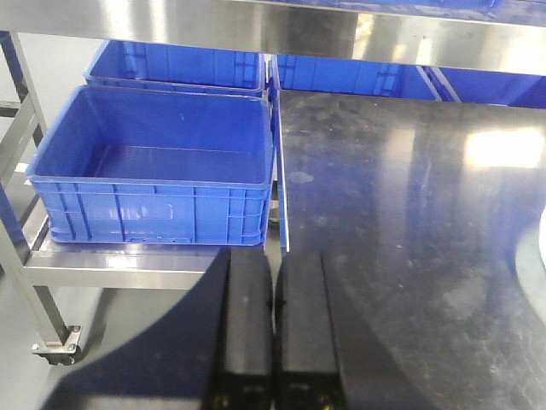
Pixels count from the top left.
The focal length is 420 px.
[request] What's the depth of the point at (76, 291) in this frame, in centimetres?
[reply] 110.9 cm.
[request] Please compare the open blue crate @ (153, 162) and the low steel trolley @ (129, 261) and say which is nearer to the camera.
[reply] The low steel trolley.
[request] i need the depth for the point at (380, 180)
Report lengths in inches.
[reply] 16.6 in.
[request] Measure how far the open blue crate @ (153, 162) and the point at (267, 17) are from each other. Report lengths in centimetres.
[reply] 62.2 cm.
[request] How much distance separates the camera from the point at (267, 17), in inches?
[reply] 18.2 in.
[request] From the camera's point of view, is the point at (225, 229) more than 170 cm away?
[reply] Nope.
